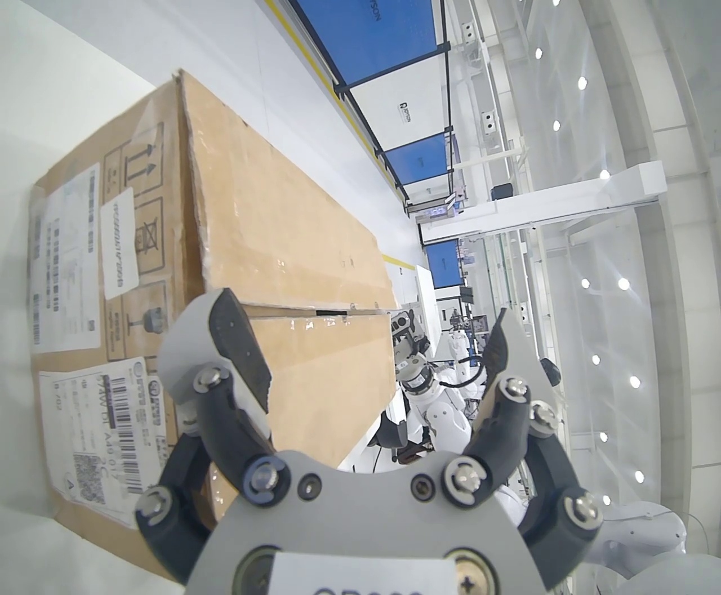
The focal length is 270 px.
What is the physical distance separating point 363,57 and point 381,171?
1.70m

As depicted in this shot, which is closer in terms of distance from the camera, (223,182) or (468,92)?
(223,182)

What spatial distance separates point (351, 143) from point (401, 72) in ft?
2.57

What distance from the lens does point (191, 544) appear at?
58mm

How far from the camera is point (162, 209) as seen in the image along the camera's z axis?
0.12 m

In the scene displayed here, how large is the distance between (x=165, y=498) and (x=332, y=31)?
288.4 centimetres

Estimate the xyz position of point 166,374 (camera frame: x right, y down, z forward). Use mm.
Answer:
(-62, 24, 81)

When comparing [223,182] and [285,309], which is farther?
[285,309]

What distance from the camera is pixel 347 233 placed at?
29.0 cm

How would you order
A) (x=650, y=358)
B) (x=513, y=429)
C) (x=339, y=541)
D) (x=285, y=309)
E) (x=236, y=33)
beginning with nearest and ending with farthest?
(x=339, y=541) → (x=513, y=429) → (x=285, y=309) → (x=236, y=33) → (x=650, y=358)

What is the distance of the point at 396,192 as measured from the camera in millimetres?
4719

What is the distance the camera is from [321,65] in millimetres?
2266

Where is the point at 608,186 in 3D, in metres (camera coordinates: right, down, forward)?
(4.073, -1.888, 4.285)

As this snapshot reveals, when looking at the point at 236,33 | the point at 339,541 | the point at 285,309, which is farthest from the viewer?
the point at 236,33

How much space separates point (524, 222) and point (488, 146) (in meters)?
1.68

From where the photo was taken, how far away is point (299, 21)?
1929 millimetres

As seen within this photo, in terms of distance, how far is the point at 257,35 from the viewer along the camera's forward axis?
146.3 centimetres

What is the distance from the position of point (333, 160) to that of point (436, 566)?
267.7 centimetres

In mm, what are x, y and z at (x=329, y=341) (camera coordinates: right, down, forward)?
(-30, 35, 220)

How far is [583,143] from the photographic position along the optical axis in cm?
465.8

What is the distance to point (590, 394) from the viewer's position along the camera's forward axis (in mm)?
5513

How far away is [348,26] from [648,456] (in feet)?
25.05

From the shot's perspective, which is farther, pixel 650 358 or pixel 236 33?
pixel 650 358
